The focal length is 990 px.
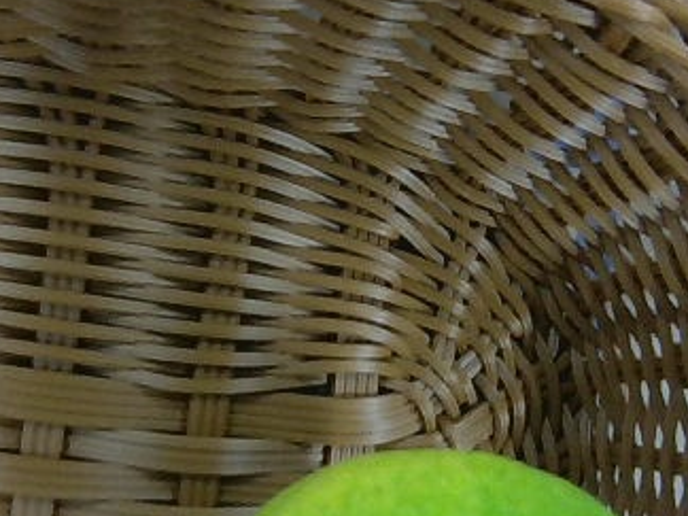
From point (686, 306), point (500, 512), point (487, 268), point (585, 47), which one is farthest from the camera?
point (487, 268)

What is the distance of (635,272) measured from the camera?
0.699ft

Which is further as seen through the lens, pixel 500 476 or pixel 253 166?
pixel 253 166

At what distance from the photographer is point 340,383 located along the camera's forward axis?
0.223m

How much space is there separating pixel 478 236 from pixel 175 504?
9.2cm

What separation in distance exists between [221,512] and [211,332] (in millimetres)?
41

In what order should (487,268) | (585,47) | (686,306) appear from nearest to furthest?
(585,47)
(686,306)
(487,268)

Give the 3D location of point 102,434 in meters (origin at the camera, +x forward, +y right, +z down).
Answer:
(0.212, -0.052, 0.038)

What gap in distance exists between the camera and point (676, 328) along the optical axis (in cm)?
21.3

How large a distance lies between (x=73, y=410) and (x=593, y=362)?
4.68 inches

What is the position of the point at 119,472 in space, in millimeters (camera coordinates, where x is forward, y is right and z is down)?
(213, -49, 47)

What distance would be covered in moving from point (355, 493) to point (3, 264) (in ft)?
0.306

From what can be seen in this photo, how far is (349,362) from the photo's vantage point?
0.223 metres

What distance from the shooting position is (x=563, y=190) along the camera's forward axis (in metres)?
0.212

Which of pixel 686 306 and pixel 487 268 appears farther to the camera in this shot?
pixel 487 268

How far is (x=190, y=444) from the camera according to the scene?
0.703 ft

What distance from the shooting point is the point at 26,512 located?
210mm

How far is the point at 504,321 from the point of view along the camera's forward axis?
232 mm

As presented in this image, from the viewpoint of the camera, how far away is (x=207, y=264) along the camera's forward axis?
0.215 metres

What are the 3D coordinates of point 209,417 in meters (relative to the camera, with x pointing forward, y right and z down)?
(0.215, -0.030, 0.035)

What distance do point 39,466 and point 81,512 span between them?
0.014 meters

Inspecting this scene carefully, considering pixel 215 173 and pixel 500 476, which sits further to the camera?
pixel 215 173

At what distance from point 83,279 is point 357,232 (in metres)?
0.060
